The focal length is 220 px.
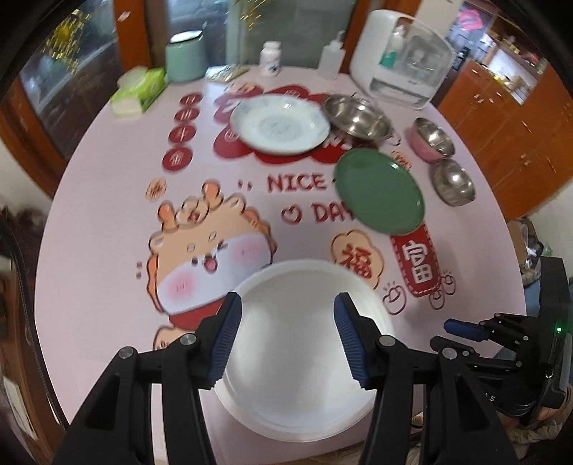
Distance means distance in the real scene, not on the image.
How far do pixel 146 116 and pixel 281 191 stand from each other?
37.0 centimetres

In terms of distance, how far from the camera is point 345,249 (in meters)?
0.300

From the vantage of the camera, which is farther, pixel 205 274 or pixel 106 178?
pixel 106 178

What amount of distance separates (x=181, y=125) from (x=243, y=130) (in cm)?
13.8

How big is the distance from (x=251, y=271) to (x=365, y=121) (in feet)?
1.274

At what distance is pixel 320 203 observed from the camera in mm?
323

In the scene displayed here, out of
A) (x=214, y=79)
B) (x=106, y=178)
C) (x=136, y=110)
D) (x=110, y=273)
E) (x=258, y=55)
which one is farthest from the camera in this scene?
(x=258, y=55)

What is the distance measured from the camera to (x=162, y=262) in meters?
0.256

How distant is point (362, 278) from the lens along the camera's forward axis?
11.27 inches

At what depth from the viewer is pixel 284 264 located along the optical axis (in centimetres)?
25.9

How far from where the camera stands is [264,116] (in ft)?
1.235

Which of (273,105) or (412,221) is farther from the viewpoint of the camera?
(273,105)

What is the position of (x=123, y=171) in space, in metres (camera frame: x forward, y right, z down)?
(0.300, -0.288, -0.126)

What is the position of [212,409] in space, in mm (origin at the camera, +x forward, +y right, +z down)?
(196, -87, 198)

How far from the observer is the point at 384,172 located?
1.179ft

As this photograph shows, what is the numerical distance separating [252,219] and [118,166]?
28.4 cm

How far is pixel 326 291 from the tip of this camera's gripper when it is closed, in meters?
0.144

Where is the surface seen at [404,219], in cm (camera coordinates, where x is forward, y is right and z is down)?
(32.9, 20.0, -4.0)

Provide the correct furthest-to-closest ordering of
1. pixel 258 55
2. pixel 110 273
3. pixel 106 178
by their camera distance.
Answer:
1. pixel 258 55
2. pixel 106 178
3. pixel 110 273

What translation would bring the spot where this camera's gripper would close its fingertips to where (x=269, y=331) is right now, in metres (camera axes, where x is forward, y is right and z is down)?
(0.112, -0.018, 0.069)

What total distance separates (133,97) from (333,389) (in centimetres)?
64.7

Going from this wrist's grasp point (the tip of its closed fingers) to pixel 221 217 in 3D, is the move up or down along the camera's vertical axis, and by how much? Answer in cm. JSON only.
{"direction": "up", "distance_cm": 6.9}

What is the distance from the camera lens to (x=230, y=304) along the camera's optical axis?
0.103 metres

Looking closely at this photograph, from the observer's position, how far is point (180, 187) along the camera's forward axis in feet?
0.989

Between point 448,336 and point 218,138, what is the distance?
524 millimetres

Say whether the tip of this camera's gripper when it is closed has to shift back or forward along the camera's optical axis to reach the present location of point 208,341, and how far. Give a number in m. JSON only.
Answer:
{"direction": "back", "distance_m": 0.054}

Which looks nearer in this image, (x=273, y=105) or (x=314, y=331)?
(x=314, y=331)
